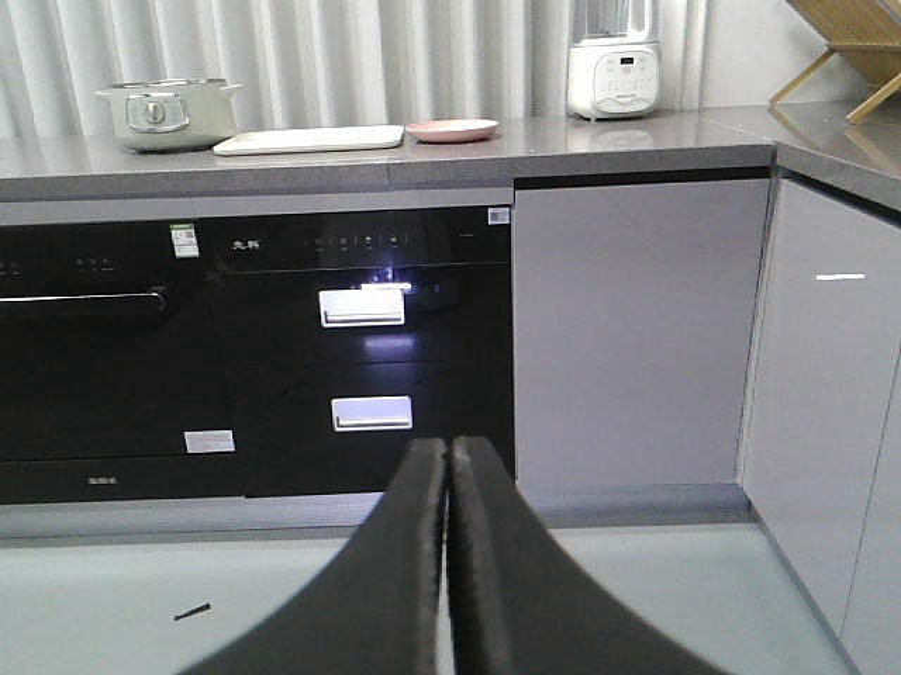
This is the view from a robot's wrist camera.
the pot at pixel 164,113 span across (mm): 133
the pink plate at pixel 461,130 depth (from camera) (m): 1.38
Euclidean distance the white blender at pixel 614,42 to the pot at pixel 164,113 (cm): 97
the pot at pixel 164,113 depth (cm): 139
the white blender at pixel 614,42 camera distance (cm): 157
